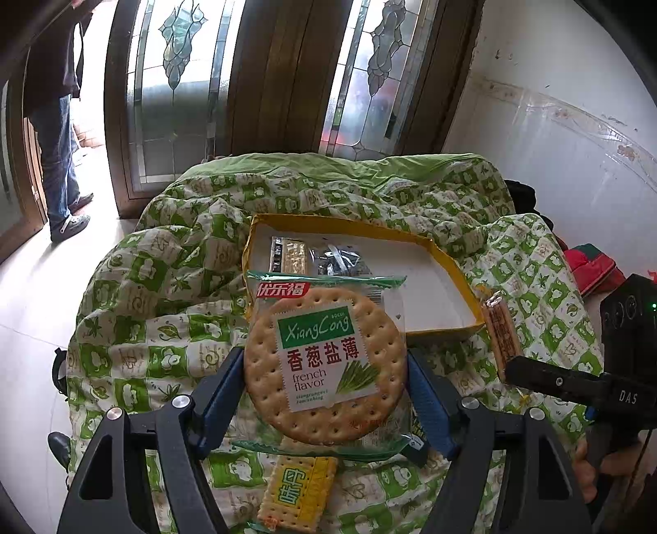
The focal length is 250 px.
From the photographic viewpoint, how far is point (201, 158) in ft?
3.11

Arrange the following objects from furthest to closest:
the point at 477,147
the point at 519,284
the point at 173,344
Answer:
the point at 477,147 > the point at 519,284 > the point at 173,344

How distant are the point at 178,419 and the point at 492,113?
4.233ft

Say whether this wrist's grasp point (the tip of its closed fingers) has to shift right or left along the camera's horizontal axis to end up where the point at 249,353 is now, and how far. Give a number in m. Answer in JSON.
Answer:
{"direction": "left", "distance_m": 0.033}

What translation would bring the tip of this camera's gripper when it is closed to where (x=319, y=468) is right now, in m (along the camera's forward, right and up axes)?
(0.024, -0.004, -0.107)

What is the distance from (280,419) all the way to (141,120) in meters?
1.30

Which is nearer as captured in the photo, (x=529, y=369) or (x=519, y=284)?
(x=529, y=369)

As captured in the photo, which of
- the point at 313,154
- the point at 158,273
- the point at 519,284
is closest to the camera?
the point at 158,273

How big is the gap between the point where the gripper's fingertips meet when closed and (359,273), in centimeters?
18.6

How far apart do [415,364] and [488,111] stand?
48.59 inches

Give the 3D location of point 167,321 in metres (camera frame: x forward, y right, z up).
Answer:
(0.226, -0.166, -0.040)

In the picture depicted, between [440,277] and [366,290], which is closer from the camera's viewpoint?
[366,290]

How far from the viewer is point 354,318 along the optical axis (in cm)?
11.0

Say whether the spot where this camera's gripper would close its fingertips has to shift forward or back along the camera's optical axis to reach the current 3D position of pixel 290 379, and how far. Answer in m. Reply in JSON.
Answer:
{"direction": "back", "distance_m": 0.032}

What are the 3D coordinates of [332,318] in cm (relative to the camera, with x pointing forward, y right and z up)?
(10.9, 0.3, -1.5)

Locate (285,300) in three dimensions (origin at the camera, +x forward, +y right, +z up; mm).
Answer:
(114, -18, -8)

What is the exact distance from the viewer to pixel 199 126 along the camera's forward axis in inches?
32.84

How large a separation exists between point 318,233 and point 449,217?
307mm

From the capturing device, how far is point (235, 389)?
0.307 feet

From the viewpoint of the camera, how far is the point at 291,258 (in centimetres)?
30.2

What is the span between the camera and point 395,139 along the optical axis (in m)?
1.00

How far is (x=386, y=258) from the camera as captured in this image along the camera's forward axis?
14.72 inches

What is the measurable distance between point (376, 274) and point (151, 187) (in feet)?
3.97

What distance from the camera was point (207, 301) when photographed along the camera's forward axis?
26.0cm

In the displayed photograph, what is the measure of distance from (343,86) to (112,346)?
111.1 centimetres

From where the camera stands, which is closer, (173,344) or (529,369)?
(529,369)

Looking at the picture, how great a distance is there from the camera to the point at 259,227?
0.32 meters
